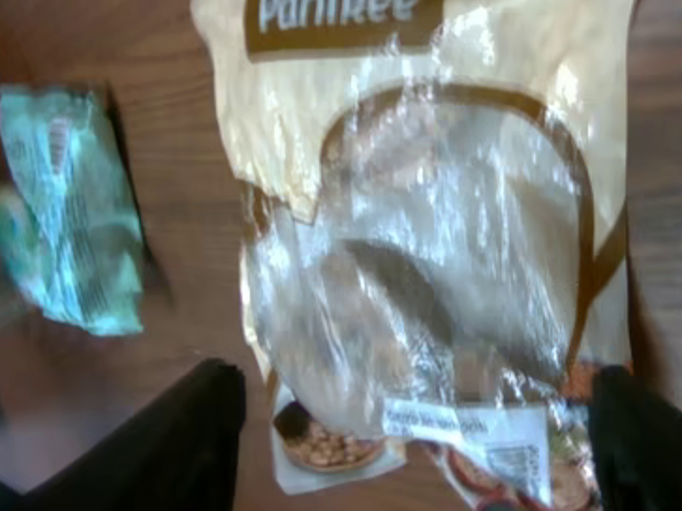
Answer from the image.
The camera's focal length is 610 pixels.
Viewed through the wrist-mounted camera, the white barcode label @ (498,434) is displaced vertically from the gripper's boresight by 7 cm down.
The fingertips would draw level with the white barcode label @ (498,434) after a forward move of 5 cm.
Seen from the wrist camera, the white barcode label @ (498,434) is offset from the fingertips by 2 cm to the right.
